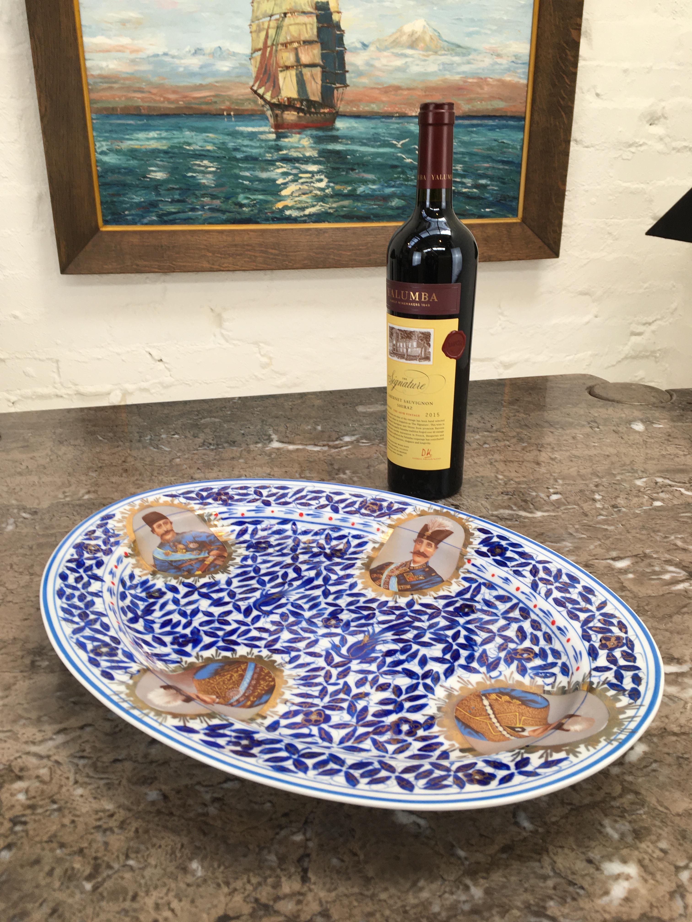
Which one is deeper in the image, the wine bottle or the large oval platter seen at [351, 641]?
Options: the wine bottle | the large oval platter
the wine bottle
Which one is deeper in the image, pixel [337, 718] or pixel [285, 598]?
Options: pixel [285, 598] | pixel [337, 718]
pixel [285, 598]
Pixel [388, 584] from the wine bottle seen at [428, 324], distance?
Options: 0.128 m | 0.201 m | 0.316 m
0.201 m
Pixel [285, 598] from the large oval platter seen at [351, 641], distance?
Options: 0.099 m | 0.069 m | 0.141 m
0.069 m
